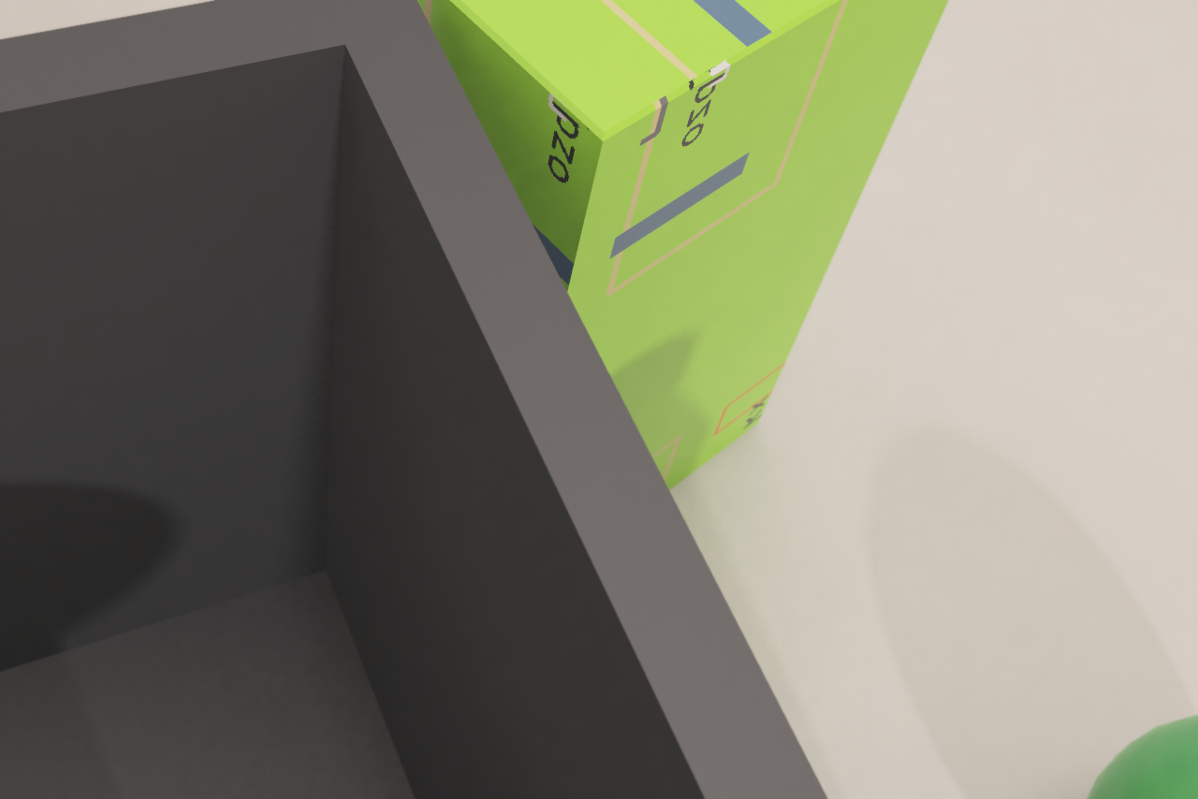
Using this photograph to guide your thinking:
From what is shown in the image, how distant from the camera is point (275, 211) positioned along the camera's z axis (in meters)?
0.26

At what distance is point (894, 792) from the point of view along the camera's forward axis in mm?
366

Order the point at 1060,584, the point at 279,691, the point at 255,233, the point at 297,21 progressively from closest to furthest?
the point at 297,21, the point at 255,233, the point at 279,691, the point at 1060,584

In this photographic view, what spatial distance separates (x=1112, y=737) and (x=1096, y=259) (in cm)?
14.8

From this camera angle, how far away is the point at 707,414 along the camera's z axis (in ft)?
1.23

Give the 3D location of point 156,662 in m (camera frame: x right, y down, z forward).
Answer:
(-0.097, 0.058, 0.352)

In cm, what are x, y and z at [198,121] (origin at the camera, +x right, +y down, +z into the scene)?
(-5.8, -4.0, 23.3)

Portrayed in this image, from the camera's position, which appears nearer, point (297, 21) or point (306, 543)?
point (297, 21)

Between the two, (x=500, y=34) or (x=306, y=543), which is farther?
(x=306, y=543)

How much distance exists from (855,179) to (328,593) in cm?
15.0

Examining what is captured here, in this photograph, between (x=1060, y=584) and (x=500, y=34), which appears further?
(x=1060, y=584)

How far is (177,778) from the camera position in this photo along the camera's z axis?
0.34 m

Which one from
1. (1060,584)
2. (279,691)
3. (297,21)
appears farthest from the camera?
(1060,584)

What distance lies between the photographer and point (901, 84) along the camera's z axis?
30.8 centimetres

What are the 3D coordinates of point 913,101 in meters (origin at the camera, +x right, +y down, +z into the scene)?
(0.095, -0.090, 0.489)

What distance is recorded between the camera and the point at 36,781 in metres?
0.33

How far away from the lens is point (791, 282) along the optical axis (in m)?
0.35

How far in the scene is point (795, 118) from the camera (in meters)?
0.28

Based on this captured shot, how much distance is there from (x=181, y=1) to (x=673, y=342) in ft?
0.73

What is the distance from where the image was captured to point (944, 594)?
15.60 inches

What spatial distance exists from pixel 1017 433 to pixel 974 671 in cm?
7.2

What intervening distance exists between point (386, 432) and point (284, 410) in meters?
0.04

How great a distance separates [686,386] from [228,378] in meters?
0.10
